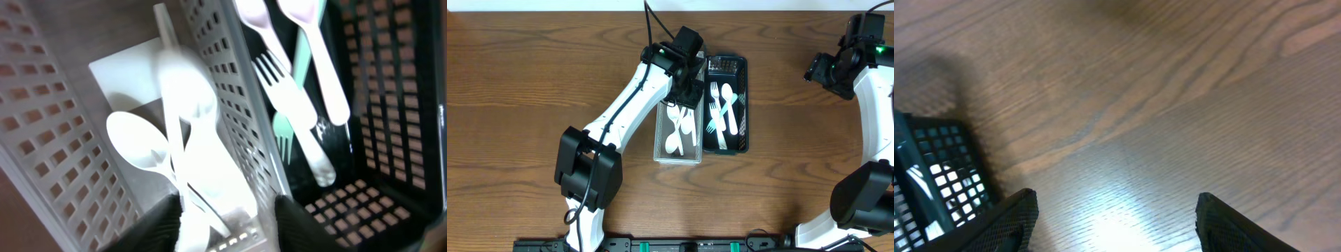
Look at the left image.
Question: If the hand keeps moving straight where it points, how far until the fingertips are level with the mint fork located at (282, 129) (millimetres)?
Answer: 113 millimetres

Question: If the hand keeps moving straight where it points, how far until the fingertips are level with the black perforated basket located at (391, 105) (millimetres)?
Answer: 103 millimetres

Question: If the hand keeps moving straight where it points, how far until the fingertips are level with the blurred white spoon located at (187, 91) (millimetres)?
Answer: 95 millimetres

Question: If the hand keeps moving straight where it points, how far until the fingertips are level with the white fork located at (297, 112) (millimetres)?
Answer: 118 millimetres

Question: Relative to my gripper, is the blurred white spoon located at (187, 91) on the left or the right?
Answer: left

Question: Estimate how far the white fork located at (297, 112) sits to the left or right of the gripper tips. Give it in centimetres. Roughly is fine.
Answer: 6 centimetres right

